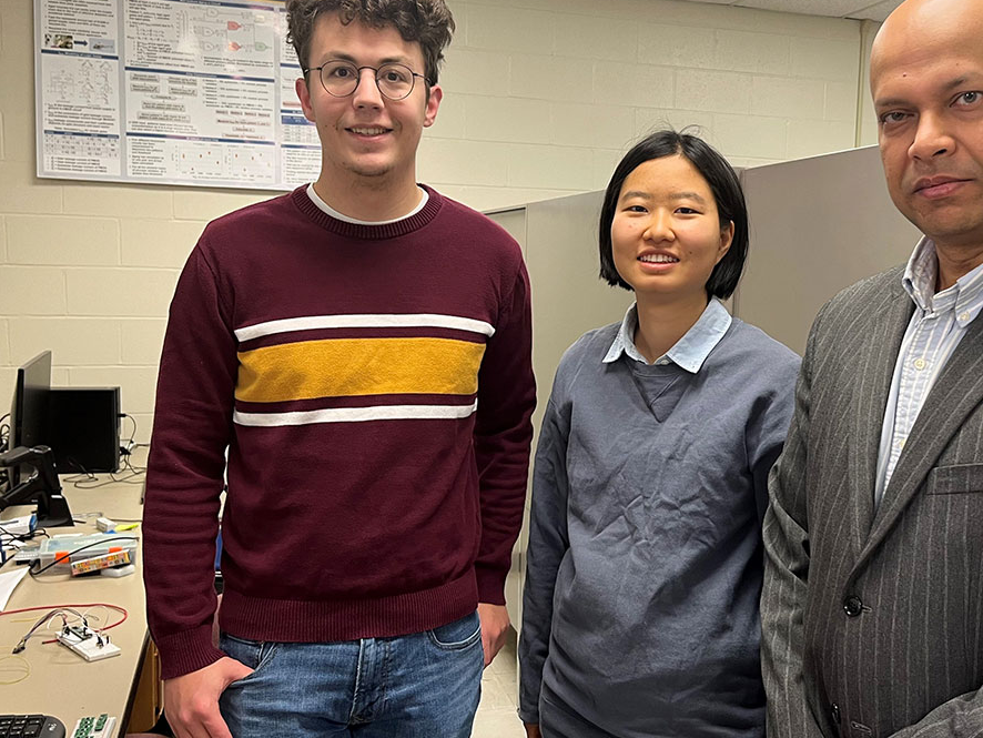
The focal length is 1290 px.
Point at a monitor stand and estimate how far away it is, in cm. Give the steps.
Position in the image: (34, 486)
Edge pixels: (10, 450), (61, 526)
Size in the image = √((61 - 10)² + (526 - 450)²) = 92 px
Physical size ≈ 18.8 cm
Depth = focal length · physical size / size in the image = 1290 · 18.8 / 92 = 263.6 cm
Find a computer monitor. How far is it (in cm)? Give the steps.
Position in the image: (32, 450)
Edge pixels: (29, 360), (38, 525)
Size in the image = √((38 - 29)² + (525 - 360)²) = 165 px
Physical size ≈ 34.8 cm
Depth = focal length · physical size / size in the image = 1290 · 34.8 / 165 = 272.1 cm
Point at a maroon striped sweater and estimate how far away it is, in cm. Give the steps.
Position in the image: (335, 425)
Edge pixels: (186, 673), (434, 191)
Size in the image = √((434 - 186)² + (673 - 191)²) = 542 px
Physical size ≈ 65.6 cm
Depth = focal length · physical size / size in the image = 1290 · 65.6 / 542 = 156.1 cm
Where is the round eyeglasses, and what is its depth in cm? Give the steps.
Position in the image: (352, 79)
Edge pixels: (303, 73), (424, 79)
Size in the image = √((424 - 303)² + (79 - 73)²) = 121 px
Physical size ≈ 14.6 cm
Depth = focal length · physical size / size in the image = 1290 · 14.6 / 121 = 155.7 cm
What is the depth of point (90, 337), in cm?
353.6
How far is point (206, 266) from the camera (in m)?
1.537
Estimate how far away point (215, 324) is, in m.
1.529
